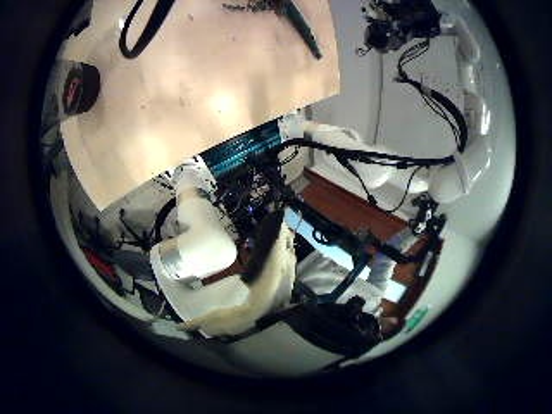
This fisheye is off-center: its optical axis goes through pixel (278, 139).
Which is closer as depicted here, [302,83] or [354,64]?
[302,83]

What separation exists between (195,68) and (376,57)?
1.151 meters

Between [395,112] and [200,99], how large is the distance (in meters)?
1.236

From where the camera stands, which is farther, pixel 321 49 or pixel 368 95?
pixel 368 95

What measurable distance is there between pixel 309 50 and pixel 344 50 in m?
0.715

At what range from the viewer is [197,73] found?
28.5cm

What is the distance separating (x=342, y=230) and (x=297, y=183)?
1.312m

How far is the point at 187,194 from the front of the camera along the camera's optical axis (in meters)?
0.266

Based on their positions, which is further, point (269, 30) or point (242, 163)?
point (242, 163)

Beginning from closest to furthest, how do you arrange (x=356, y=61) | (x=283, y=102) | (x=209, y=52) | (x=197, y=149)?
1. (x=209, y=52)
2. (x=197, y=149)
3. (x=283, y=102)
4. (x=356, y=61)

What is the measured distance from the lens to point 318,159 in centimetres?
183.4

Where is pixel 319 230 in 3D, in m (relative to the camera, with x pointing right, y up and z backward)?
(0.245, -0.525, -0.646)

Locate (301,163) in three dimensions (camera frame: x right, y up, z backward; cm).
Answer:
(33.7, -33.3, -188.9)

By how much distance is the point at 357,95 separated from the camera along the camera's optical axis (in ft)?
3.310

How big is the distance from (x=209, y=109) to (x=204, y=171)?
0.701 ft

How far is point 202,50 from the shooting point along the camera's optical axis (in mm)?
271

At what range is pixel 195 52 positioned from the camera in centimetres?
26.2

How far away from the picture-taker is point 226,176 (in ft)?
1.590

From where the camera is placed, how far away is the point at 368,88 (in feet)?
2.972

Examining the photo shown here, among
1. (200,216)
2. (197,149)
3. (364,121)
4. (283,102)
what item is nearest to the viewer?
(200,216)

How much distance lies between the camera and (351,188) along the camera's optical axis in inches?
56.04

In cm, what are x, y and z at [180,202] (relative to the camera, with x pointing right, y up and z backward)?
(-23.1, -14.8, -24.3)

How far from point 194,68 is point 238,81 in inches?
5.30
